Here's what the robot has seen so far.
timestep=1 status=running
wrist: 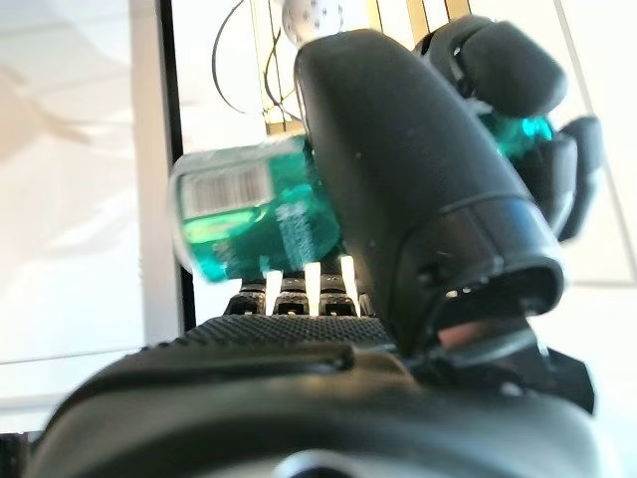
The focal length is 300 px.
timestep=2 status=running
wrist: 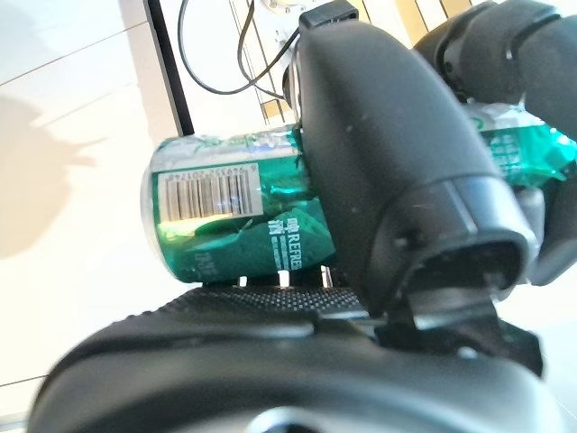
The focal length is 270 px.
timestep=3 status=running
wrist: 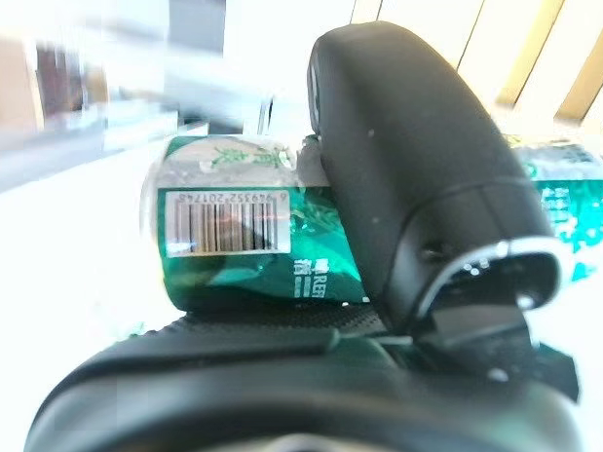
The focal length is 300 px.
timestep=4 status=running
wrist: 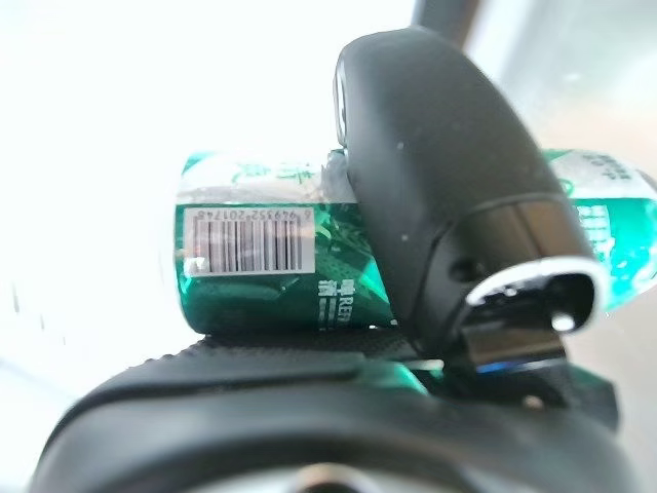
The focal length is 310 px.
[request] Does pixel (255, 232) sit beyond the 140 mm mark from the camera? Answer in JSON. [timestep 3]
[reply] {"estimate": false}
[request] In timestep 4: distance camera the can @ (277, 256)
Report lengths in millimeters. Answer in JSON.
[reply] {"estimate_mm": 73}
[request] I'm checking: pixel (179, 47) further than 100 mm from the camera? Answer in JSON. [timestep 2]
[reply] {"estimate": true}
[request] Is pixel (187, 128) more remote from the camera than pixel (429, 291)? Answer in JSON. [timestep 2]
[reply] {"estimate": true}
